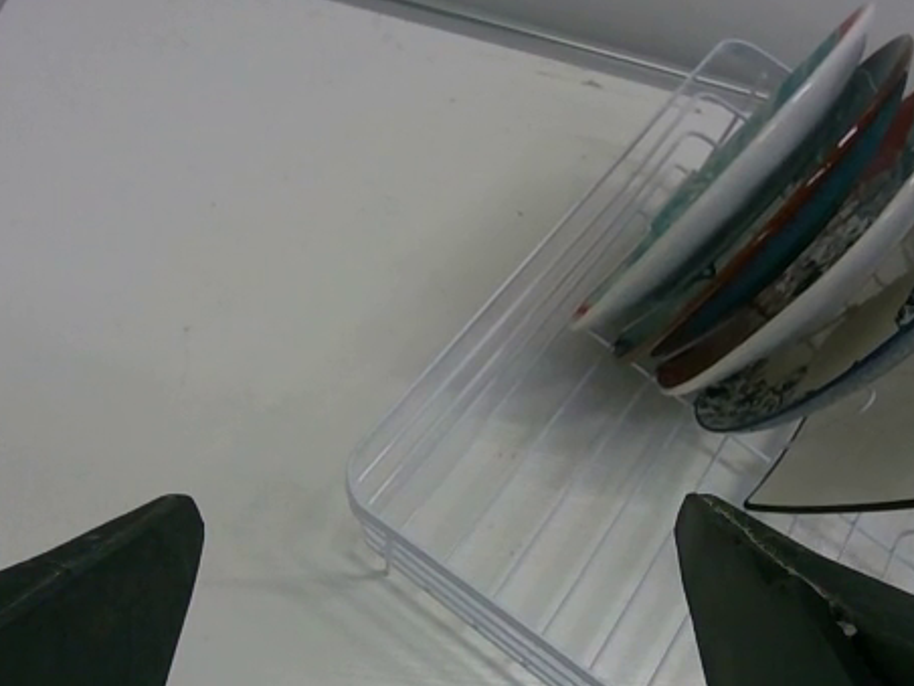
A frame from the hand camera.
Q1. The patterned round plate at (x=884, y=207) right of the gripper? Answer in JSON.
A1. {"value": true}

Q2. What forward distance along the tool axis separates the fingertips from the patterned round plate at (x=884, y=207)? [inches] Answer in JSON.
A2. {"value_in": 7.6}

